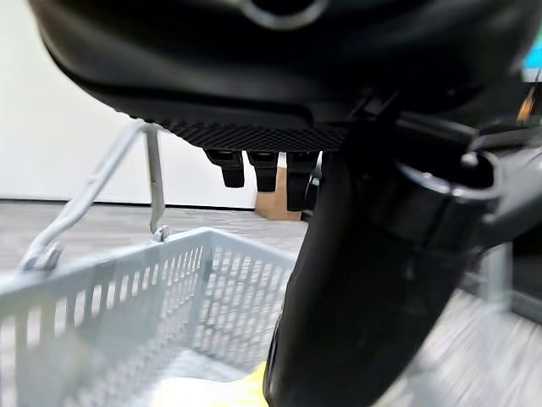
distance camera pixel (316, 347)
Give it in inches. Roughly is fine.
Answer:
3 in
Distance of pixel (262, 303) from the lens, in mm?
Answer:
365 mm
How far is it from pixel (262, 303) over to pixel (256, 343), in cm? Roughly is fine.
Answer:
6 cm
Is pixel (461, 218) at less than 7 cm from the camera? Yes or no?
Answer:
yes
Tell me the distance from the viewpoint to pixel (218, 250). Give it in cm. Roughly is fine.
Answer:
38 cm
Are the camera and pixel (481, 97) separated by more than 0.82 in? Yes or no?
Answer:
yes
